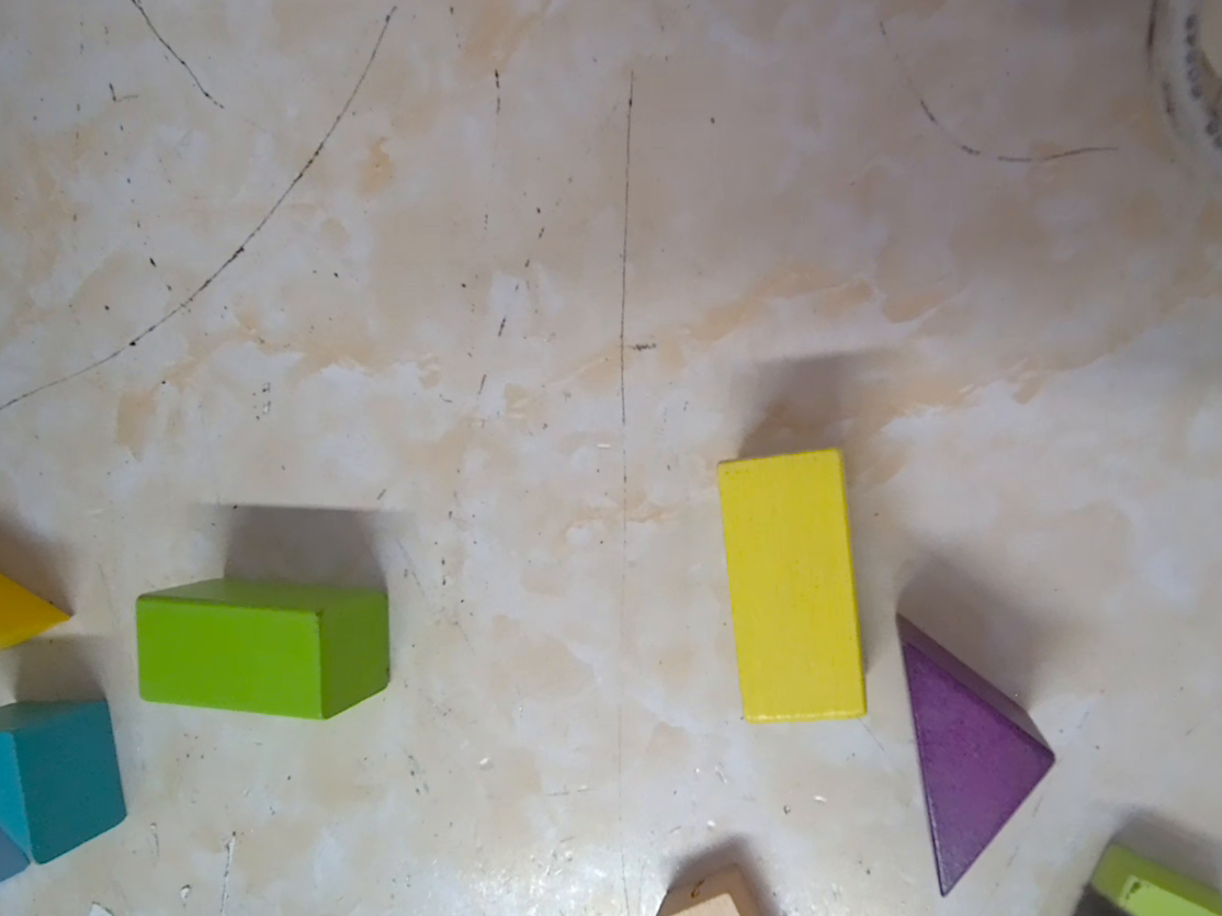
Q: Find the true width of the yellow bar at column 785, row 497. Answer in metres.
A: I'd estimate 0.029 metres.
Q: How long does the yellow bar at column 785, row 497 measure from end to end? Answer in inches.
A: My estimate is 2.3 inches.
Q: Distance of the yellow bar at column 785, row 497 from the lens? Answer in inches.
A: I'd estimate 6.8 inches.
